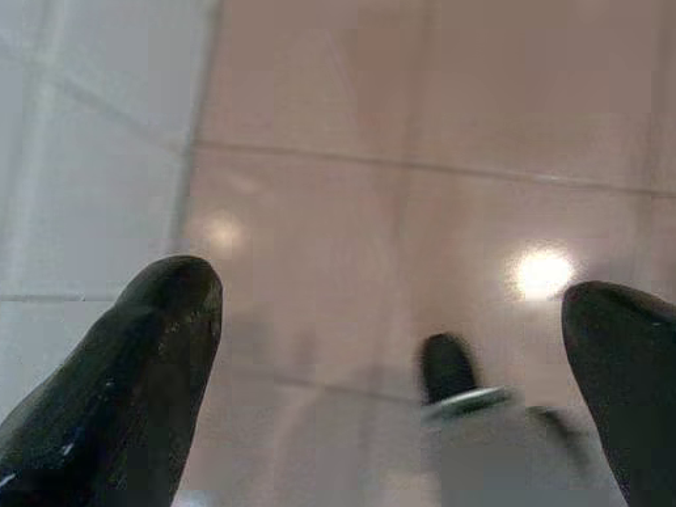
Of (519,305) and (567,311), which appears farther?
(519,305)

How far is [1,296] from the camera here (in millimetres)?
434

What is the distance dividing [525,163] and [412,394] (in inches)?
12.37

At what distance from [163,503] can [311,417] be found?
0.606m

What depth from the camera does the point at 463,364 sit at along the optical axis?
1.929 ft

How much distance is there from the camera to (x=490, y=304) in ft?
2.077

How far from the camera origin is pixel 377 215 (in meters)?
0.669

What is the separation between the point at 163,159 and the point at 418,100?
32.3cm

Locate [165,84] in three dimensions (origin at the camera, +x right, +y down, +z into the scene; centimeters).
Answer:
(-19.9, -19.6, 62.8)

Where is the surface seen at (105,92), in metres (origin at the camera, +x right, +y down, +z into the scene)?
(-0.222, -0.154, 0.520)

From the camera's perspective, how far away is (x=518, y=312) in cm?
62.7

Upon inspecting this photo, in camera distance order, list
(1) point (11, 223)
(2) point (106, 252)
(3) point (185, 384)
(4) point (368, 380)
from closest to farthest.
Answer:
(3) point (185, 384), (1) point (11, 223), (2) point (106, 252), (4) point (368, 380)

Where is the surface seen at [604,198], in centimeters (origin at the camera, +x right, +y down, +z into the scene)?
(31.9, -6.6, 62.0)

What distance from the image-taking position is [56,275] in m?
0.488

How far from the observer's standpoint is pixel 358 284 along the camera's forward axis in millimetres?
665

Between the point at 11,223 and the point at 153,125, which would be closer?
the point at 11,223

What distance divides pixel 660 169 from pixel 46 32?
25.45 inches

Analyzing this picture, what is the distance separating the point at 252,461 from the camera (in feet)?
2.192

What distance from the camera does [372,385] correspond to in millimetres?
649

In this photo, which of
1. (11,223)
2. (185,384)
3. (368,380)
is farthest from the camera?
(368,380)

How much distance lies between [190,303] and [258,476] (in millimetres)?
643

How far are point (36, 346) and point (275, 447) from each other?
1.017ft

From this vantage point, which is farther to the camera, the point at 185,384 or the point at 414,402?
the point at 414,402
